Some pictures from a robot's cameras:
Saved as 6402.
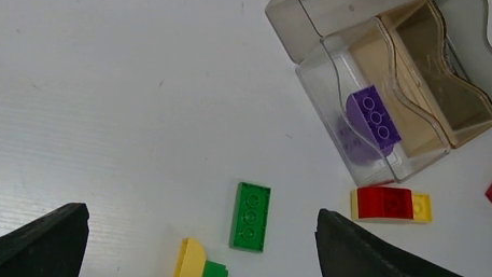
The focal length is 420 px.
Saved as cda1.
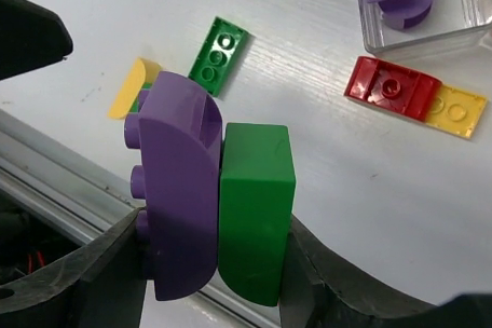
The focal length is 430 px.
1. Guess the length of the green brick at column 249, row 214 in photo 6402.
6.4 cm
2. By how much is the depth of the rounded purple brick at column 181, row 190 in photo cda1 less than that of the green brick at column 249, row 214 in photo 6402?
30.3 cm
